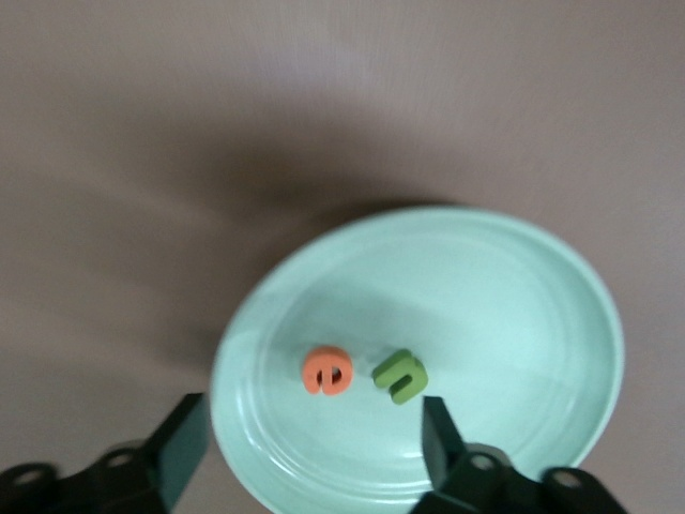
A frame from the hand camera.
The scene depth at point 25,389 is 0.214 metres.
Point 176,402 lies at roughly 0.222 metres from the camera.
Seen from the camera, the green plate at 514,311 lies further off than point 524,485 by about 0.104 metres.
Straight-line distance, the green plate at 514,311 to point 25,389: 0.256 metres.
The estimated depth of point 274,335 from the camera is 0.198 metres.
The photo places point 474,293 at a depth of 0.205 metres.
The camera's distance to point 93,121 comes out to 0.171 metres.
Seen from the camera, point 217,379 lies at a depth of 0.187 metres.
